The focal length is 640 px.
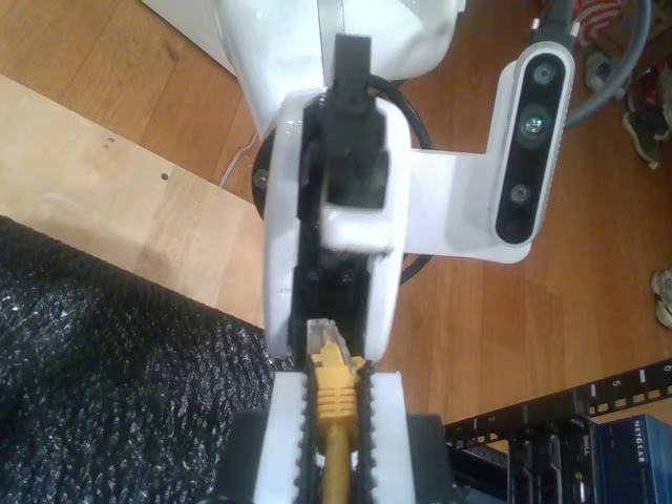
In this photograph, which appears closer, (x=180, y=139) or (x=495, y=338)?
(x=180, y=139)

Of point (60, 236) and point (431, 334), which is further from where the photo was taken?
point (431, 334)

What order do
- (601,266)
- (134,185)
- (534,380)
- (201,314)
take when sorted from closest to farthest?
(201,314) < (134,185) < (534,380) < (601,266)

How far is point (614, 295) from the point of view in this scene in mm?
3000

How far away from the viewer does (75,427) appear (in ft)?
1.494

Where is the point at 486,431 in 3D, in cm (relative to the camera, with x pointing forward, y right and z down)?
(63.4, 14.1, 17.9)

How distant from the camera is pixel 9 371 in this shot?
444 mm

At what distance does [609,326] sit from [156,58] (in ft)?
7.127

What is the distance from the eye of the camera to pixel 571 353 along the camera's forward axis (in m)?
2.607

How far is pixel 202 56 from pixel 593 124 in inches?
95.31

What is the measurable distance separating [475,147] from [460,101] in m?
0.233

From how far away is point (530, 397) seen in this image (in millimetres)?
2340

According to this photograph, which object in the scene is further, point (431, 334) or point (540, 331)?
point (540, 331)

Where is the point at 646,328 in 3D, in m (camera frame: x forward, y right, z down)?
(3.062, 1.436, 0.372)

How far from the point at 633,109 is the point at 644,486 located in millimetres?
4125

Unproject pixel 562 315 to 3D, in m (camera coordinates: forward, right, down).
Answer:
(2.670, 0.907, 0.273)

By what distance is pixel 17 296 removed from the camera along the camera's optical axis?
1.523ft

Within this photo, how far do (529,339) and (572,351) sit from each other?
10.61 inches

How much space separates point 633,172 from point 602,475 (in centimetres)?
354.2

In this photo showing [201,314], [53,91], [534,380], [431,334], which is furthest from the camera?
[534,380]

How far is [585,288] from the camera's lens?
9.400 feet

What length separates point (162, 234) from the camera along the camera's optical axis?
0.681 meters

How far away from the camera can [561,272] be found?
2.793 m
